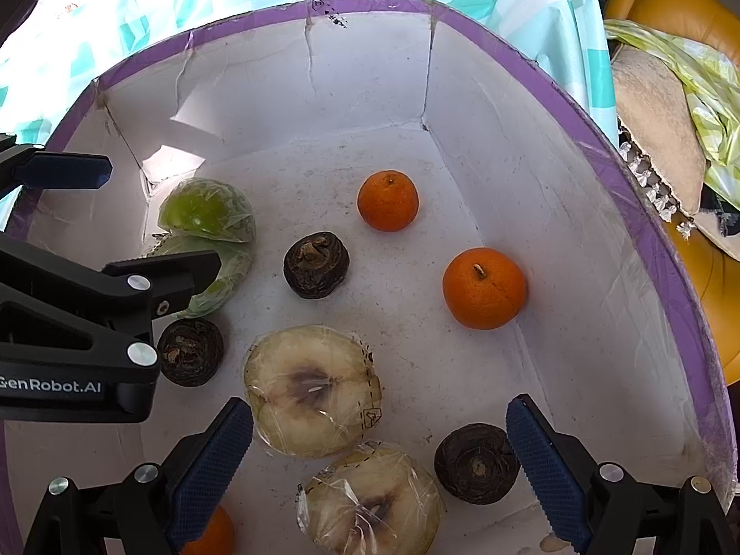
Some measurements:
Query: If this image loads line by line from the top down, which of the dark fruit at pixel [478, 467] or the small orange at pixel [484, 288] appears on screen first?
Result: the small orange
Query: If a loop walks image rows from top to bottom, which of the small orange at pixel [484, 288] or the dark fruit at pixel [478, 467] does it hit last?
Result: the dark fruit
